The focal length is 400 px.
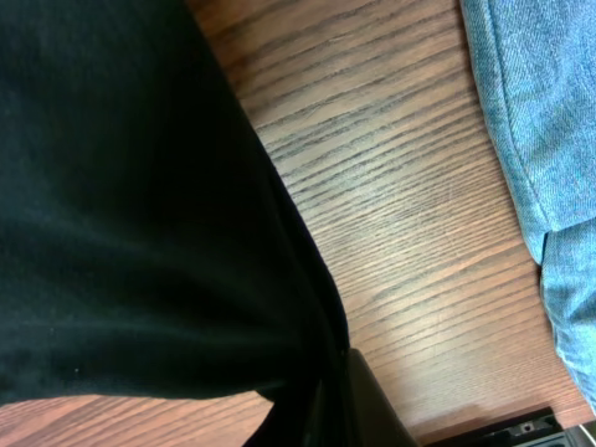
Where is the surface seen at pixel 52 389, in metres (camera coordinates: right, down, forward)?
(-0.124, 0.085, 0.215)

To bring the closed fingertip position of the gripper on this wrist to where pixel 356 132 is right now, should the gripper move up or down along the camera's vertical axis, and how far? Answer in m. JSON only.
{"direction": "up", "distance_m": 0.067}

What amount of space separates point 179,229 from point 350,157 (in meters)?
0.072

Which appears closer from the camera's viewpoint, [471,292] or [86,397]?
[471,292]

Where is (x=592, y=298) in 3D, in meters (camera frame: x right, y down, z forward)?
(0.141, 0.036, 0.181)

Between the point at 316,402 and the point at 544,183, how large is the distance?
0.370 feet

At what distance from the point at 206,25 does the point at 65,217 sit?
90 millimetres

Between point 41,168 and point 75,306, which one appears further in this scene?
point 75,306

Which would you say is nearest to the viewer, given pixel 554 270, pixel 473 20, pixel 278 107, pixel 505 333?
pixel 473 20

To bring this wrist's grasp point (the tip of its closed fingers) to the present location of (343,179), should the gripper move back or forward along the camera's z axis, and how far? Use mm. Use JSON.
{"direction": "forward", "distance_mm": 59}

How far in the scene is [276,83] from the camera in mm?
129

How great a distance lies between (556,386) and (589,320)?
130 millimetres

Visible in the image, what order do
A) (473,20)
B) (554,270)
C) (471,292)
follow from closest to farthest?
(473,20), (554,270), (471,292)

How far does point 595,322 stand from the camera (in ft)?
0.593

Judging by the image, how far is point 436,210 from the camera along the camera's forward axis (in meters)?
0.166

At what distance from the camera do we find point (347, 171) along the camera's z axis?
0.496ft

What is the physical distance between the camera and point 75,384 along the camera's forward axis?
0.686 ft

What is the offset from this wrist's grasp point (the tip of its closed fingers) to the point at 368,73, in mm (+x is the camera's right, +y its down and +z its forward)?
(15, -83, 34)

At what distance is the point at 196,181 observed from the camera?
15.1 centimetres

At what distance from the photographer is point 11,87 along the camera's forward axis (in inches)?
5.08

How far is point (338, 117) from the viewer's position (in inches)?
5.40

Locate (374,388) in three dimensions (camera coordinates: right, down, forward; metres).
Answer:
(0.014, 0.029, 0.071)

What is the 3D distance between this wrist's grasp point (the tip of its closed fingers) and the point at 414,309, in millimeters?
126

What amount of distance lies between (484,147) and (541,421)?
26.3 cm

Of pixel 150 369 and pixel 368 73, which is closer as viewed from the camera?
pixel 368 73

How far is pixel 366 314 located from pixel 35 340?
0.525 feet

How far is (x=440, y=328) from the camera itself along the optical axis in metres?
0.220
